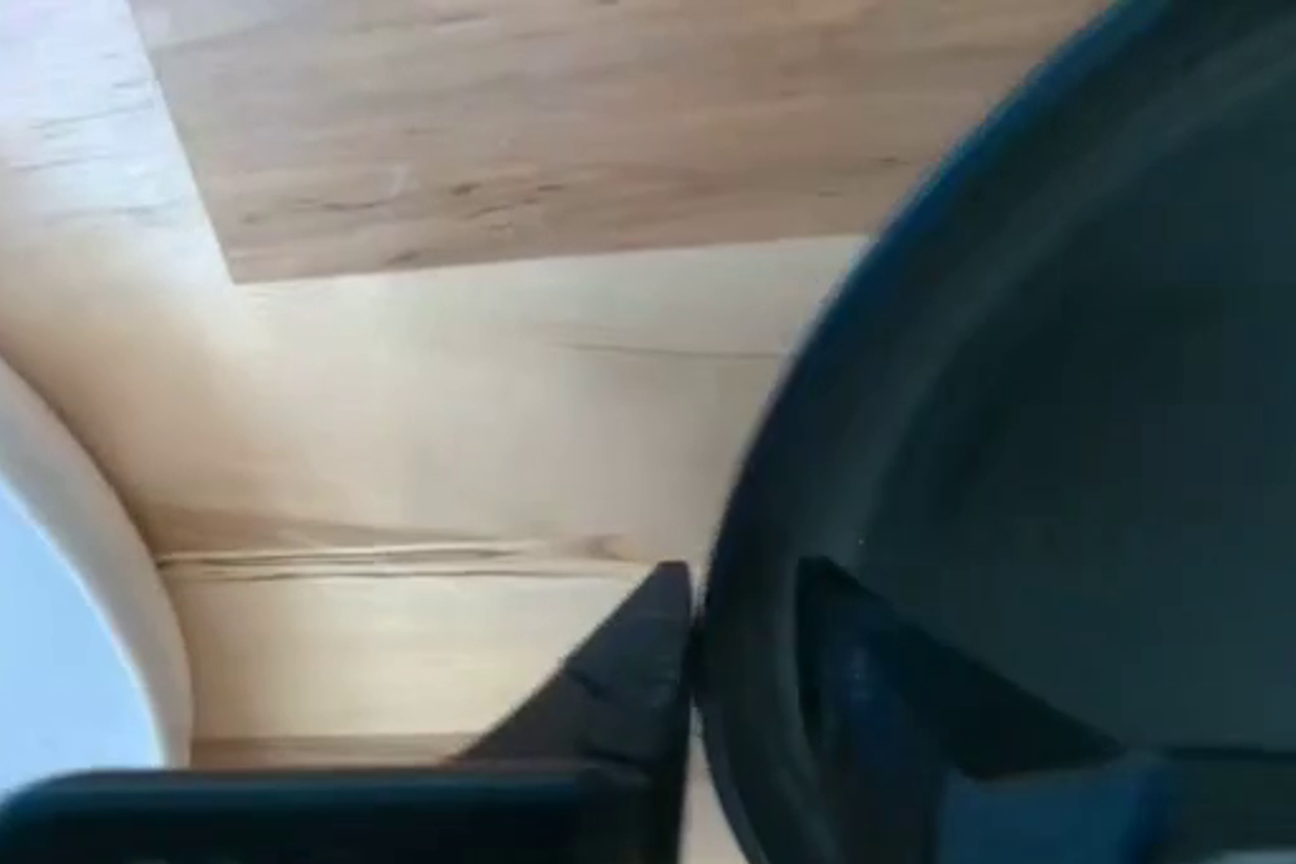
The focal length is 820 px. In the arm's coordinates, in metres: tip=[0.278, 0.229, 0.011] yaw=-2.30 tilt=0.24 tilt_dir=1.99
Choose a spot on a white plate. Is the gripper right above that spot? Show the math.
White plate: pixel (18, 683)
Going straight down, the gripper lands at: (752, 552)
Gap right in the image ≈ -0.134 m
Gap up in the image ≈ -0.043 m
Image right, in the arm's axes = (cos(yaw), sin(yaw)) = (cos(-2.30), sin(-2.30)) = (-0.666, -0.746)
Image up, in the arm's axes = (-sin(yaw), cos(yaw)) = (0.746, -0.666)
Move = gap right · image right + gap up · image up = -0.134 · (-0.666, -0.746) + (-0.043) · (0.746, -0.666) = (0.057, 0.129) m
New position = tip + move = (0.278, 0.229) + (0.057, 0.129) = (0.335, 0.358) m
Distance to move = √(0.057² + 0.129²) = 0.141 m
Lined up (within 0.02 m)? 0.141 ≥ 0.02, so no
